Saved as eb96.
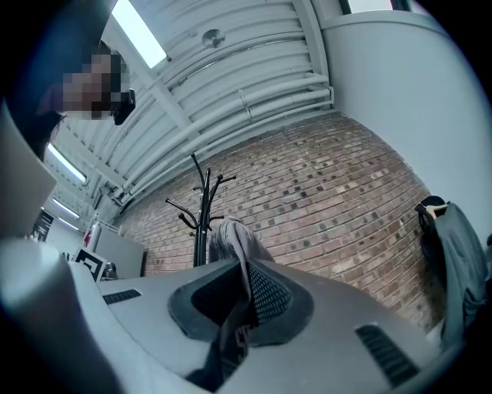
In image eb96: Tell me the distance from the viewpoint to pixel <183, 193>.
About 1242 mm from the camera.
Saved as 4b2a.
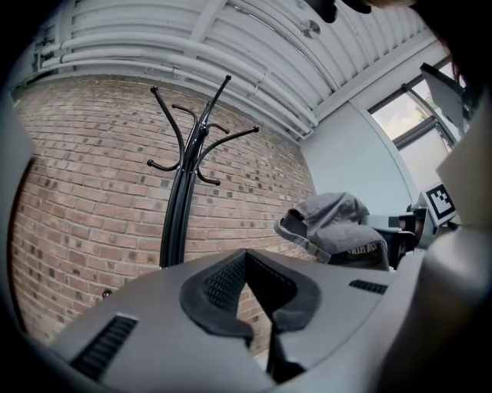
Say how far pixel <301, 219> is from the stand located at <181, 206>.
259 mm
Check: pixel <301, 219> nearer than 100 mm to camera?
no
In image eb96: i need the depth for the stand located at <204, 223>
I'd estimate 478 mm.
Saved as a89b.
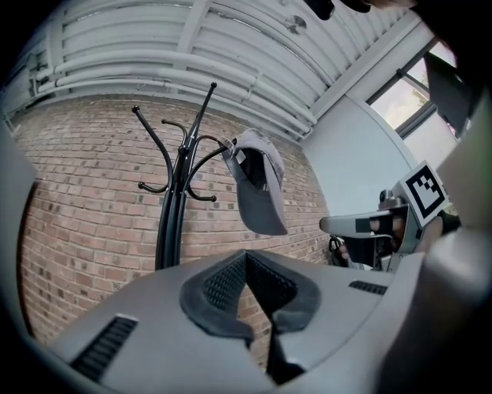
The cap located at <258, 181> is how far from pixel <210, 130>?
It comes to 841 mm.
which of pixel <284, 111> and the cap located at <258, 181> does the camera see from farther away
Looks like pixel <284, 111>.
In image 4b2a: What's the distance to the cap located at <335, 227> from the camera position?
Looks like 151 mm.
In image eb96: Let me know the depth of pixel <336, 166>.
Maybe 716 mm.
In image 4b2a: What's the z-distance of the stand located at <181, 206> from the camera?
It's 252 mm away.
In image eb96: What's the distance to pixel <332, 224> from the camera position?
Its depth is about 558 mm.
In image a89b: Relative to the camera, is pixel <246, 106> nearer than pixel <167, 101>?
no
